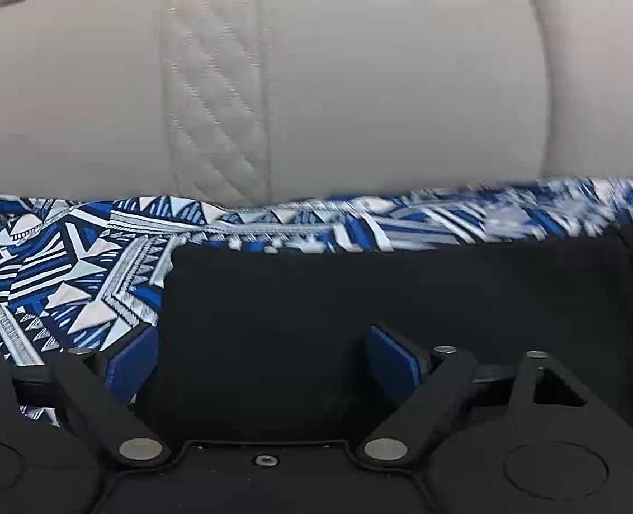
Input: Is the blue-and-white patterned cloth at pixel [33, 277] further away from the camera than the grey sofa backrest at pixel [324, 70]?
[1] Yes [2] No
Output: [2]
Input: Is the surface at [571, 31] further away from the camera than the surface at [575, 485]?
[1] No [2] Yes
Output: [2]
Input: Is the surface at [528, 373] further away from the camera than the surface at [54, 99]?
[1] No [2] Yes
Output: [1]
Input: Is the surface at [541, 94] further away from the camera than the surface at [219, 75]?
[1] Yes [2] No
Output: [1]
Input: What's the depth of the surface at [608, 202] in this frame?
[1] 343 millimeters [2] 178 millimeters
Output: [1]
